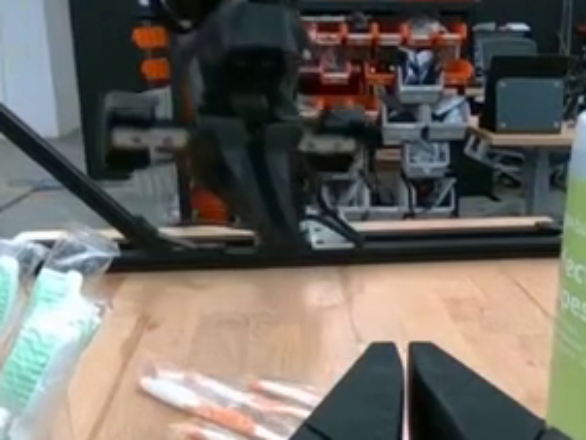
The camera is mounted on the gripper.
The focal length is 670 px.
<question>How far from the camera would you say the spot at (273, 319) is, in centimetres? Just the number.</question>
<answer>61.7</answer>
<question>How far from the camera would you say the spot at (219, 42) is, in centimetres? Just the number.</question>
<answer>42.3</answer>
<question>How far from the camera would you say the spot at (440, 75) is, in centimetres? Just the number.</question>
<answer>224.3</answer>
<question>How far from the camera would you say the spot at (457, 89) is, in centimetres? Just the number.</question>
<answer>226.3</answer>
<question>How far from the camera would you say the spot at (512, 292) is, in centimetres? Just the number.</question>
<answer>65.8</answer>
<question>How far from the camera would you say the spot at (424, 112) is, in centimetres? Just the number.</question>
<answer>226.7</answer>
